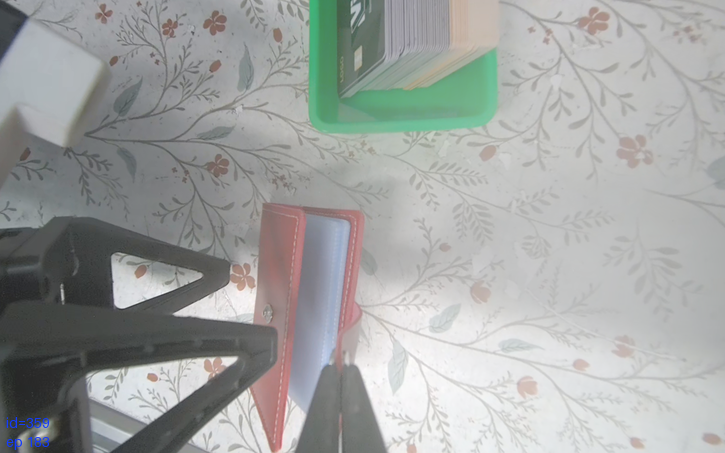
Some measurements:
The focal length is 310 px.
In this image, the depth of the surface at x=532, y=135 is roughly 0.189 metres.
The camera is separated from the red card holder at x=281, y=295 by 0.147 metres.
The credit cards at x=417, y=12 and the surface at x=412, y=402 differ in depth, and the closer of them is the credit cards at x=417, y=12.
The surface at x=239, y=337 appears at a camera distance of 0.111 metres.
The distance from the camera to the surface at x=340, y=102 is 0.194 metres.
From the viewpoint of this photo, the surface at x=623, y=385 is 0.189 metres away.
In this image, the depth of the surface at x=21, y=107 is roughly 0.083 metres.
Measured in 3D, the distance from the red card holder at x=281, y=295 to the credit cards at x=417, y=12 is 0.146 metres.
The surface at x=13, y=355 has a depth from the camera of 0.064 metres.
